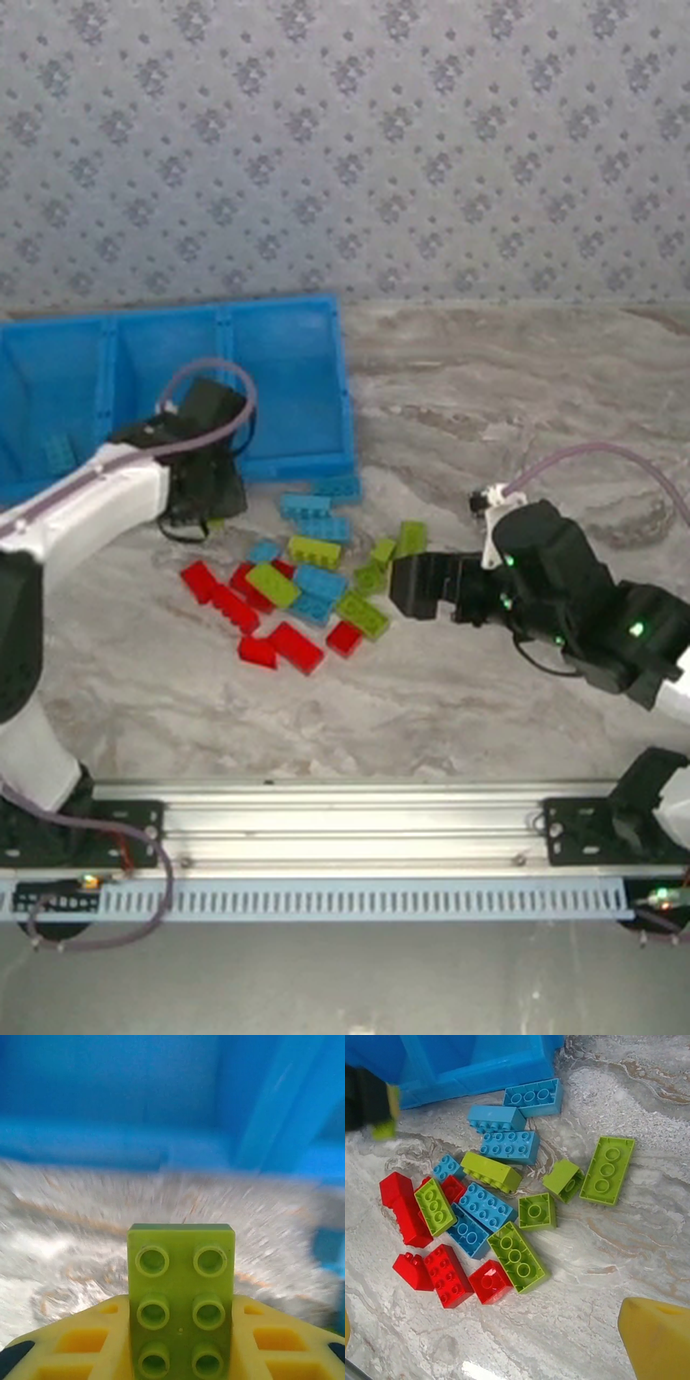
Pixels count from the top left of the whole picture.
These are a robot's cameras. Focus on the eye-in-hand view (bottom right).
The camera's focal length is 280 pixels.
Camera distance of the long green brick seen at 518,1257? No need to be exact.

Somewhere near 28 centimeters.

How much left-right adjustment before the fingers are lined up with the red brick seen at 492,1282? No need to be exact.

Close to 1 centimeter to the right.

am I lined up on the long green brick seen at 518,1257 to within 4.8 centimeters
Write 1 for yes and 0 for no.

0

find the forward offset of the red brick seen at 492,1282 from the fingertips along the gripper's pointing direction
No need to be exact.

Something like 15 centimeters.

